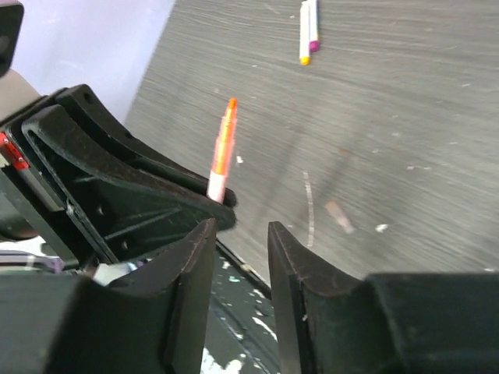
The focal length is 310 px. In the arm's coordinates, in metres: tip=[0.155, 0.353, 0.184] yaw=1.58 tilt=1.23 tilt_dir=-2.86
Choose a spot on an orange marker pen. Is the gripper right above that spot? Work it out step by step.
Orange marker pen: pixel (224, 147)
Spot straight below the gripper: (356, 249)
Gap right in the image ≈ -0.014 m
Gap up in the image ≈ 0.046 m
Image right, in the arm's axes = (cos(yaw), sin(yaw)) = (cos(1.58), sin(1.58)) = (-0.009, 1.000)
Image up, in the arm's axes = (-sin(yaw), cos(yaw)) = (-1.000, -0.009)
Move = gap right * image right + gap up * image up = -0.014 * (-0.009, 1.000) + 0.046 * (-1.000, -0.009) = (-0.046, -0.014) m
New position = tip + move = (0.155, 0.353) + (-0.046, -0.014) = (0.109, 0.339) m
Length of the move = sqrt((-0.046)^2 + (-0.014)^2) = 0.048 m
Lined up (within 0.02 m)? 0.048 >= 0.02, so no
